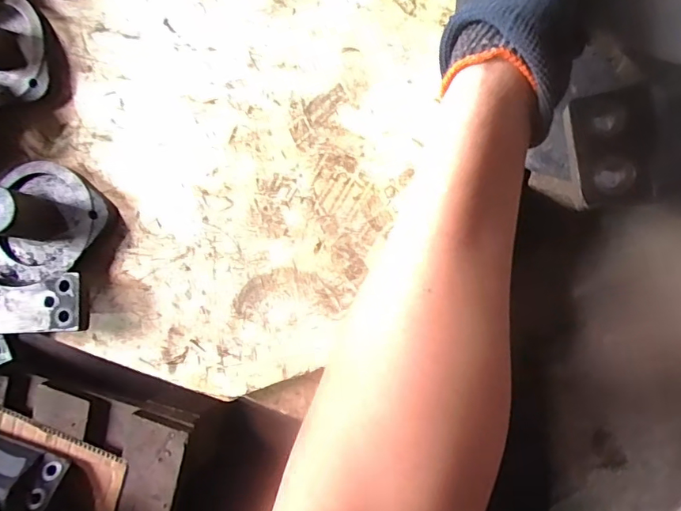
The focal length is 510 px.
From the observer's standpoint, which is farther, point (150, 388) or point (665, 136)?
point (150, 388)

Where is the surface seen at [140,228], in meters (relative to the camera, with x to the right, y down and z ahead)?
(-0.214, -0.029, 0.546)

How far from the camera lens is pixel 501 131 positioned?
0.22 meters

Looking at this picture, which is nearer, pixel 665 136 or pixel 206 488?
pixel 665 136

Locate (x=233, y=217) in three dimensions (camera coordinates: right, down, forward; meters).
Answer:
(-0.112, -0.041, 0.536)

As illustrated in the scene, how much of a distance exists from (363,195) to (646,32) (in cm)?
30.2

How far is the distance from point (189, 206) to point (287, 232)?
11.0 centimetres

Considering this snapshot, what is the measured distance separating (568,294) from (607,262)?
0.194 ft

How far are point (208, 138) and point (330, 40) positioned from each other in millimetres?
162

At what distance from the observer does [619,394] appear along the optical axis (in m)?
0.59

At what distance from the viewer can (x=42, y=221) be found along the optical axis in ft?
1.68

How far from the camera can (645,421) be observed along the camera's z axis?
587 mm

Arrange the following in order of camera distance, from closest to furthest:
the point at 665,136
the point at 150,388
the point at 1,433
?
the point at 665,136
the point at 1,433
the point at 150,388

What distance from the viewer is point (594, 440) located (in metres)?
0.59

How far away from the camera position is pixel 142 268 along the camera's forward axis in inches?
21.30

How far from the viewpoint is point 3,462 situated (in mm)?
521

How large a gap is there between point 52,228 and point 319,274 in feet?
0.90

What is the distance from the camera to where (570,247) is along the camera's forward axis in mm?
603

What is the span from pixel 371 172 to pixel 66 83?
0.35 m

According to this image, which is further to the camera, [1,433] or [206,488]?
[206,488]

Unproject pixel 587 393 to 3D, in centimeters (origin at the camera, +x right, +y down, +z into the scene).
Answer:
(29.2, 16.3, 59.5)

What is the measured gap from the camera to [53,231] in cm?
51.8

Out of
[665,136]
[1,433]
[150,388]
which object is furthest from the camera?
[150,388]
